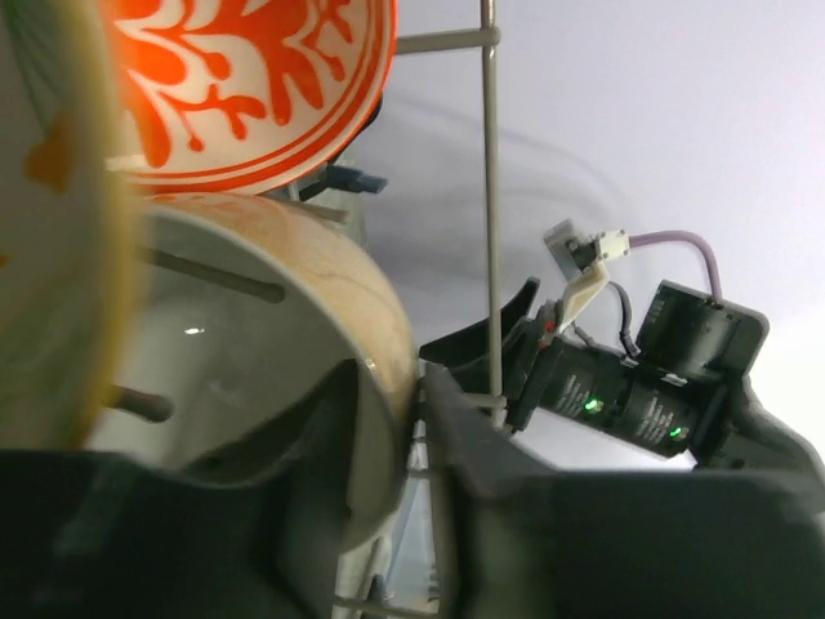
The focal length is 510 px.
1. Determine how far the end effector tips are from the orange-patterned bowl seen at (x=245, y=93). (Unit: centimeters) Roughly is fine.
roughly 9cm
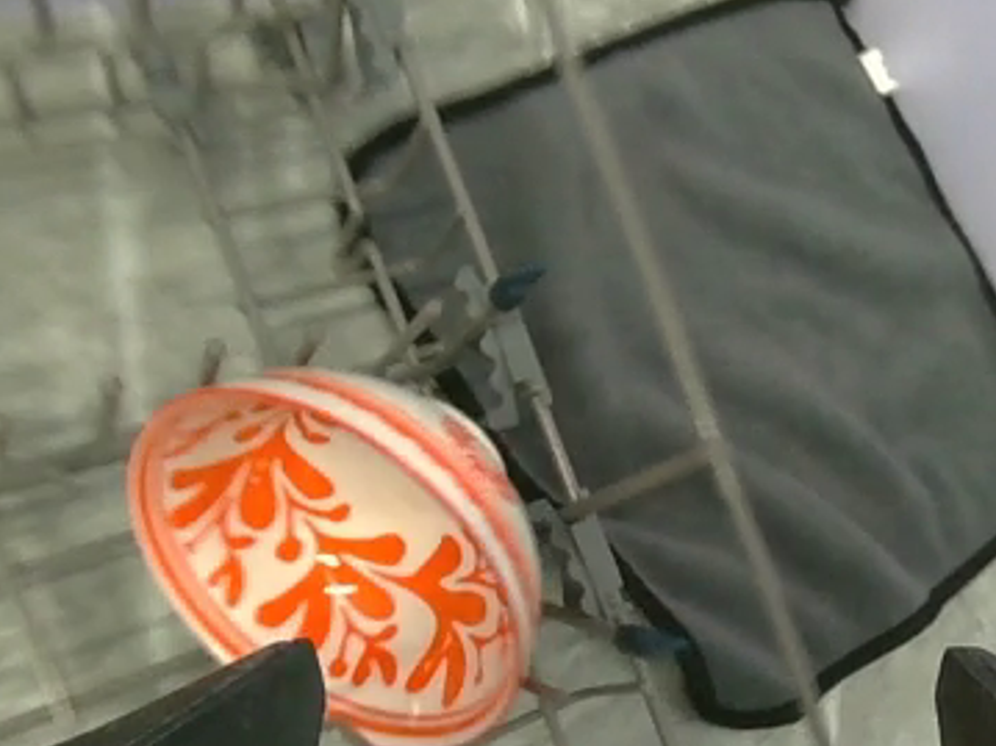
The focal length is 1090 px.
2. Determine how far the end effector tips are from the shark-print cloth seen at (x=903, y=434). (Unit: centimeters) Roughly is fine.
roughly 38cm
